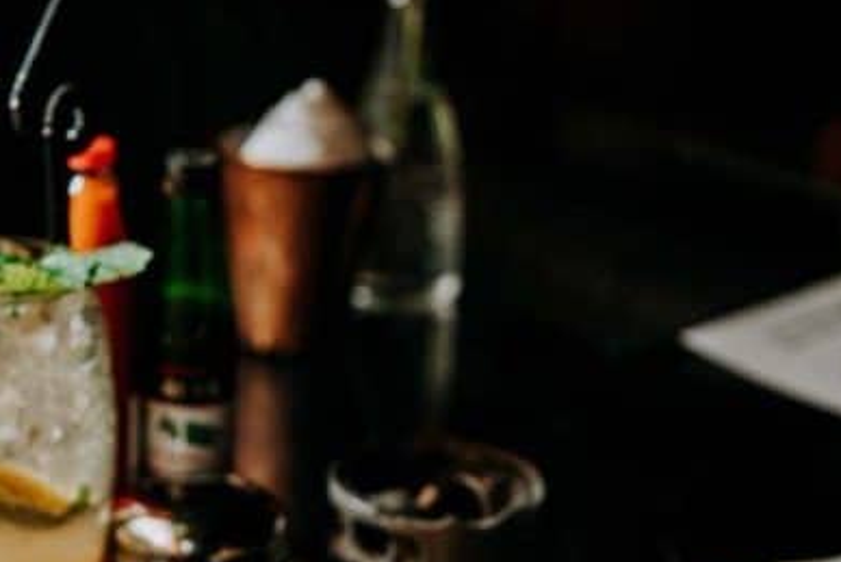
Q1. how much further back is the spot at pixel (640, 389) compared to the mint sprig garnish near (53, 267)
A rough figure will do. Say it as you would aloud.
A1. one foot

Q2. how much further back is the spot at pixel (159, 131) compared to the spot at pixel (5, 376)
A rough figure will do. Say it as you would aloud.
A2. one foot

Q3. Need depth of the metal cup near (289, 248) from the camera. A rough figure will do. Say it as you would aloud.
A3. five feet

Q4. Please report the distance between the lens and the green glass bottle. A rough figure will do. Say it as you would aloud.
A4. four feet

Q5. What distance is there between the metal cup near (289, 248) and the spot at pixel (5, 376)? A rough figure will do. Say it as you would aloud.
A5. one foot

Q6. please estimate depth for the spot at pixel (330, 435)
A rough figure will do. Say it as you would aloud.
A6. four feet

